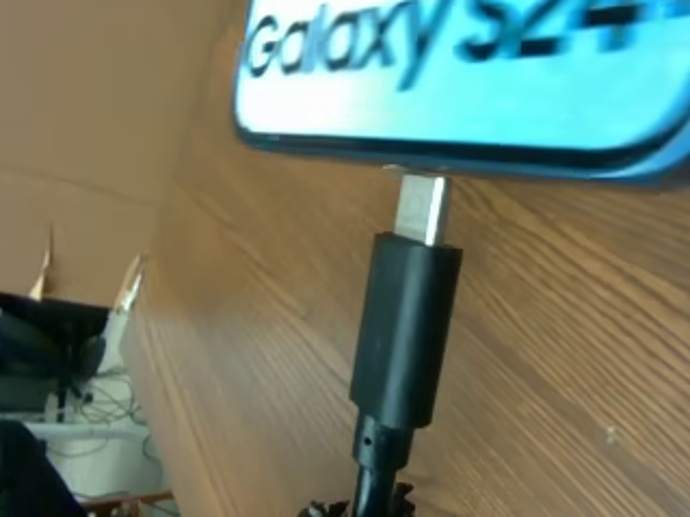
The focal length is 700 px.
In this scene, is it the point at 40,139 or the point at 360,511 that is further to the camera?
the point at 40,139

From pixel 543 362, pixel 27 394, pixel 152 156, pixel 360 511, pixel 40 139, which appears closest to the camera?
pixel 360 511

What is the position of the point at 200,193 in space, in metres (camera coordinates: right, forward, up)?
(-0.153, 0.761, 0.068)

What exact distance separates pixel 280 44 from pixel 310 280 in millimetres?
460

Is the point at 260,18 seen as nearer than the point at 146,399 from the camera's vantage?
Yes

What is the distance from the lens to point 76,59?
0.727 meters

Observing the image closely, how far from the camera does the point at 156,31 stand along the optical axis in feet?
2.492

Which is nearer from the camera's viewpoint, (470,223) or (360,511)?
(360,511)

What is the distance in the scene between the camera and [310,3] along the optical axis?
89 mm

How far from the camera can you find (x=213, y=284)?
2.282 ft

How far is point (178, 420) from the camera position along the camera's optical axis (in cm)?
70.0

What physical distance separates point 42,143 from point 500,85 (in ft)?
2.505

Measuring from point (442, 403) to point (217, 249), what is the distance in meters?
0.358

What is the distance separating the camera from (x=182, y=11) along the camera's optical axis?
76.6 centimetres

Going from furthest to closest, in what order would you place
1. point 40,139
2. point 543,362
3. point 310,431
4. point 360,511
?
1. point 40,139
2. point 310,431
3. point 543,362
4. point 360,511

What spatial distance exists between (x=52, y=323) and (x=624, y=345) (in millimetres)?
3146

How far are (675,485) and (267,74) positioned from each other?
0.888ft

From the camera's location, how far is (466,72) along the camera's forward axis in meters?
0.065

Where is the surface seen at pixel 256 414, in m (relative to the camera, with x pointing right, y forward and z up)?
(-0.072, 0.579, -0.129)

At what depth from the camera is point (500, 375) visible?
1.230ft

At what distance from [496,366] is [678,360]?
0.344 feet

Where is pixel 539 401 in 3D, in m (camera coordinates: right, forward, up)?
(0.100, 0.352, -0.073)

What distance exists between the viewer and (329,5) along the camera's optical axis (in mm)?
85
